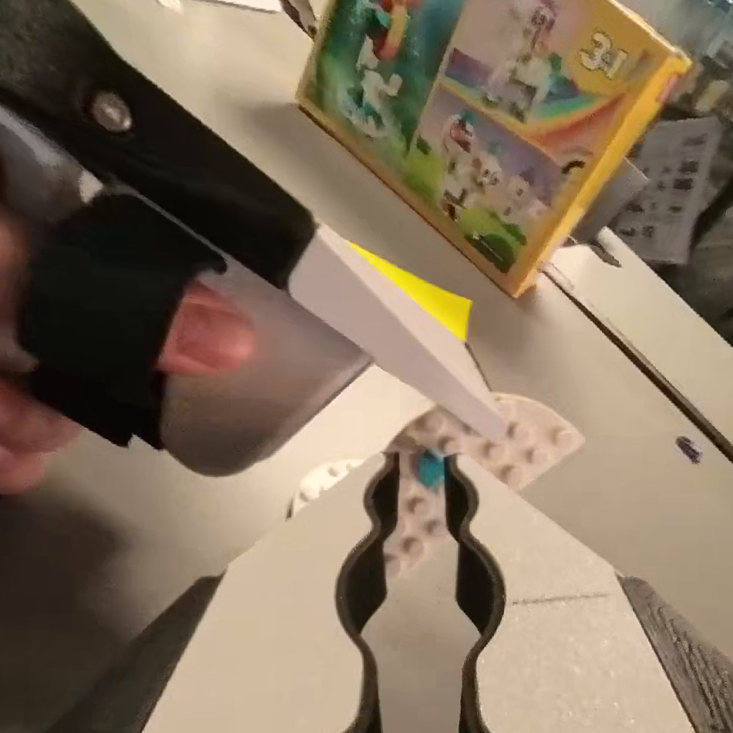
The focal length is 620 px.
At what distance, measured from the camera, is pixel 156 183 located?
123mm

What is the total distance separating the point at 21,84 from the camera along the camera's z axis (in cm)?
11.6

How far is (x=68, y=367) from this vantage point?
126mm

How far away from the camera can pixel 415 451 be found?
158mm

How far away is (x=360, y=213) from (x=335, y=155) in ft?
0.201

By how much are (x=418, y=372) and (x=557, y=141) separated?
0.270 m

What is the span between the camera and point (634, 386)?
0.393 meters

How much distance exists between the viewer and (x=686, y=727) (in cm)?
6.1

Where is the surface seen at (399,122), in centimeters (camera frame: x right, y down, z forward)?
(2.4, -13.8, 42.0)

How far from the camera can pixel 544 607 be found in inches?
3.22

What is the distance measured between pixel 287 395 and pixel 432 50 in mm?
315

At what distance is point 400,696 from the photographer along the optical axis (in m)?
0.173

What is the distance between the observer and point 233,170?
0.406 ft

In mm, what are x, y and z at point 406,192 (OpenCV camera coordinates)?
(29, -102, 428)

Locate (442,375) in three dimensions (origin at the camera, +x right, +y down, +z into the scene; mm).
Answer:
(18, 4, 141)
